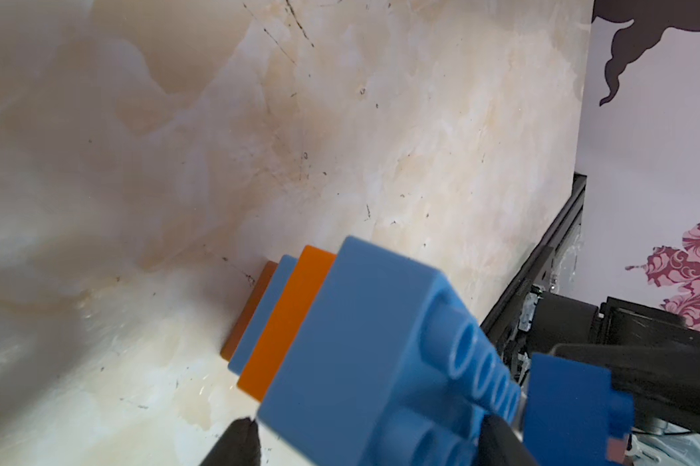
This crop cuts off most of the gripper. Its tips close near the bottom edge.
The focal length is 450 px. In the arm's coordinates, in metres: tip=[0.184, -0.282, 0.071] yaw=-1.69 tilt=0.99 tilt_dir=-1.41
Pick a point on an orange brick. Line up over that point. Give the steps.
Orange brick: pixel (230, 340)
Spot straight below the gripper: (196, 356)
Offset right in the picture ~ 0.012 m
Offset up in the picture ~ -0.002 m
Picture right, in the arm's axes = (cos(yaw), sin(yaw)) = (cos(-1.69), sin(-1.69)) = (-0.119, -0.993)
Picture up, in the arm's axes = (-sin(yaw), cos(yaw)) = (0.993, -0.119)
Move = offset right * picture right + offset up * picture up = 0.012 * (-0.119, -0.993) + (-0.002) * (0.993, -0.119) = (-0.003, -0.012) m
New position = tip + move = (0.184, -0.282) + (-0.003, -0.012) = (0.181, -0.294) m
Length of the move = sqrt((-0.003)**2 + (-0.012)**2) = 0.012 m
Lined up before moving (within 0.02 m)? 0.012 < 0.02, so yes
